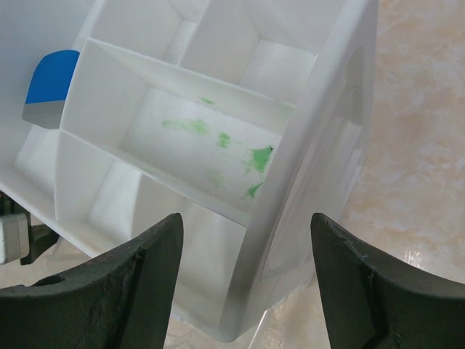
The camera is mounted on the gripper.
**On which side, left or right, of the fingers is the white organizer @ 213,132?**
My answer: left.

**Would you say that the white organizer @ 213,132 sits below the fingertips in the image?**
No.

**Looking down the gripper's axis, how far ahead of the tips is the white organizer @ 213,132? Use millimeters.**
Estimated 62 mm.

